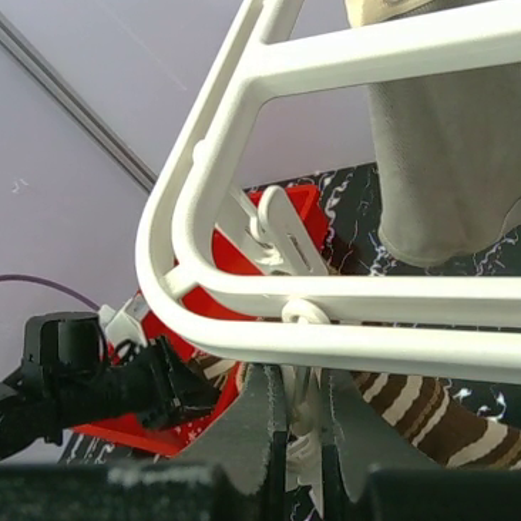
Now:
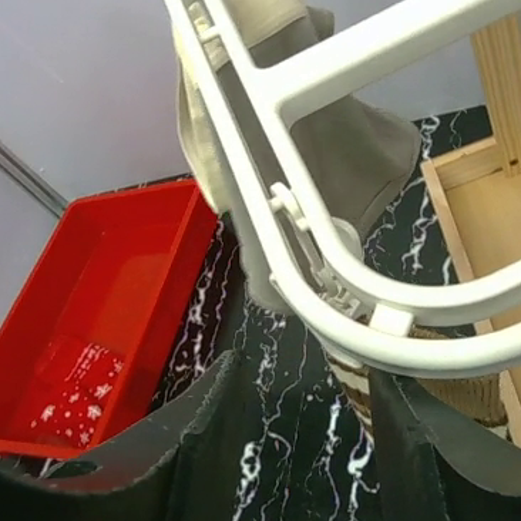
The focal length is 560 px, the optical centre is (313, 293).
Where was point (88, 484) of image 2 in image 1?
on the gripper
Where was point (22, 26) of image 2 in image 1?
[152, 36]
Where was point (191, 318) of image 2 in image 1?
hidden
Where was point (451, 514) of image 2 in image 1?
on the gripper
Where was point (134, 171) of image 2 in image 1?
[247, 175]
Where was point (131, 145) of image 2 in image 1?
[246, 150]
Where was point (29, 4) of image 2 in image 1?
[160, 16]
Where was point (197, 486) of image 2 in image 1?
on the gripper
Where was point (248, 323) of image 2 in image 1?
hidden
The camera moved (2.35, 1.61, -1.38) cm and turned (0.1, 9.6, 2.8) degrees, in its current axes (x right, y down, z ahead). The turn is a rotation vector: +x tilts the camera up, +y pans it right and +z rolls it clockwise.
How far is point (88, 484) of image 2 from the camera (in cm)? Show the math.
In image 1: it moves with the camera, so can't triangulate
Estimated depth ≈ 6.6 cm
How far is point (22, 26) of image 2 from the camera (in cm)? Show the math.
In image 1: (152, 36)
Lens distortion: small
Corrected for the turn = (152, 36) rotated by (-0.1, -9.6, -2.8) degrees = (31, 31)
Shift in x = 31 − 22 = 9 px, too small to triangulate
Estimated depth ≈ 78.6 cm
